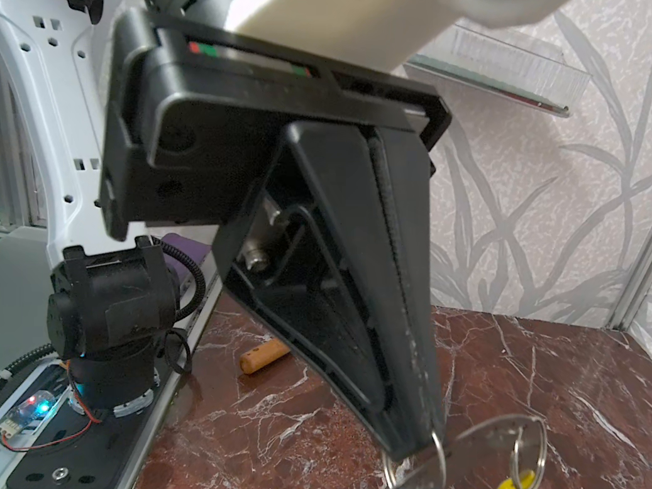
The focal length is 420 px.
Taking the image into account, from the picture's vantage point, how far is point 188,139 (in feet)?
0.34

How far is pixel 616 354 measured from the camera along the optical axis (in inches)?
24.46

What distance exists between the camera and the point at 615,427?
0.48m

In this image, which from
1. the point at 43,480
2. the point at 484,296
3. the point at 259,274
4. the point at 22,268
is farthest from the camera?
the point at 484,296

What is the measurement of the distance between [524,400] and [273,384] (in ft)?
1.03

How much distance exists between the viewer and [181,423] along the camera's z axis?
434 millimetres

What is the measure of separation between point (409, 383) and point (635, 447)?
1.792 feet

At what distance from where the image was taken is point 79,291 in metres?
0.36

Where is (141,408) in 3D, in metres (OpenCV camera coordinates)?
(-0.164, 0.144, 0.432)

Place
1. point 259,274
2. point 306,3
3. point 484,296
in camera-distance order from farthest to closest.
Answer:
point 484,296
point 259,274
point 306,3

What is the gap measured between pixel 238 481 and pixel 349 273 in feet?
1.13

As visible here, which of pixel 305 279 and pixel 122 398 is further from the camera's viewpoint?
pixel 122 398

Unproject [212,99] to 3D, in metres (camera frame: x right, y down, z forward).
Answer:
(-0.022, -0.028, 0.096)

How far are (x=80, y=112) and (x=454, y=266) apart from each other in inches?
22.31

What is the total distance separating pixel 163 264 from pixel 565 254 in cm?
66.0

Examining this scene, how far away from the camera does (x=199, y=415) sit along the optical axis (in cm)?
44.5

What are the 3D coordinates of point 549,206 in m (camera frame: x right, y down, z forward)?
(0.390, -0.062, 0.684)

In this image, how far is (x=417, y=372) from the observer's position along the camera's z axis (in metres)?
0.10

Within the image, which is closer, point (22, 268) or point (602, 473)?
point (602, 473)

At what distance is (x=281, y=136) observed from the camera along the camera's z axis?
0.350ft

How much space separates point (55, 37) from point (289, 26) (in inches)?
13.26

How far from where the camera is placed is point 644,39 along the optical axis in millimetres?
572

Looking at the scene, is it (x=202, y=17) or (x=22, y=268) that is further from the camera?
(x=22, y=268)
